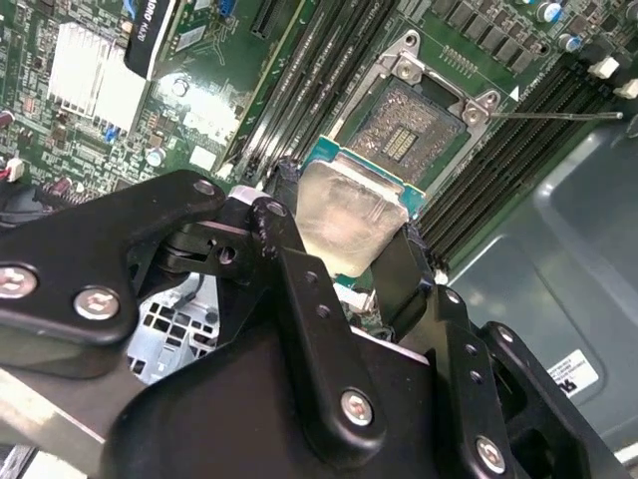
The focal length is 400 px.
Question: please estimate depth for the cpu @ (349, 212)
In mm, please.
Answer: 144 mm

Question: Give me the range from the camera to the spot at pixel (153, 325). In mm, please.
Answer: 297 mm

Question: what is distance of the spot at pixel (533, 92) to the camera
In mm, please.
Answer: 213 mm

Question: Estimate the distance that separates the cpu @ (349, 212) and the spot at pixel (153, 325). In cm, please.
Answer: 21.7 cm

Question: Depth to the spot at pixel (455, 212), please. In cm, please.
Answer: 25.3 cm

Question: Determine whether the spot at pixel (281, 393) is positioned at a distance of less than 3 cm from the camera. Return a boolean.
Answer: false

